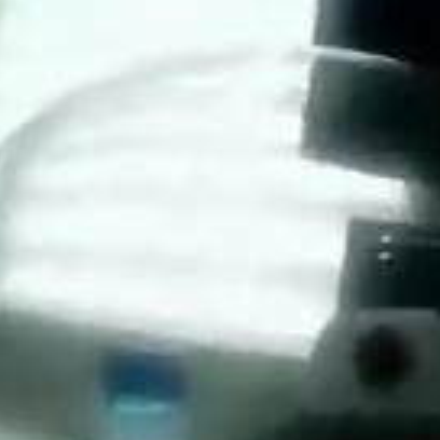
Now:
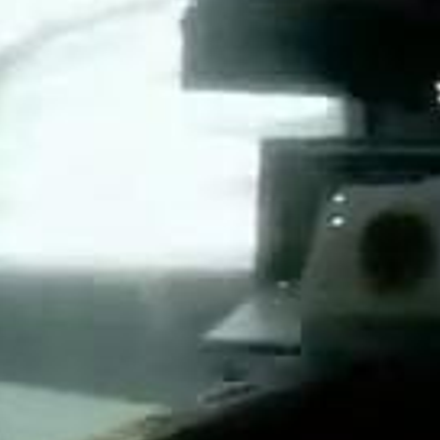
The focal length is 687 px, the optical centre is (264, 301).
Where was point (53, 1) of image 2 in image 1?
[129, 47]
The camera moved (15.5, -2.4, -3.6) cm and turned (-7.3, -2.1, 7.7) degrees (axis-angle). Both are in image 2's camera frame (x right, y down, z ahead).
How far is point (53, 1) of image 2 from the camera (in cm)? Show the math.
In image 1: (129, 47)
Lens distortion: too large to triangulate
Estimated depth ≈ 152.0 cm
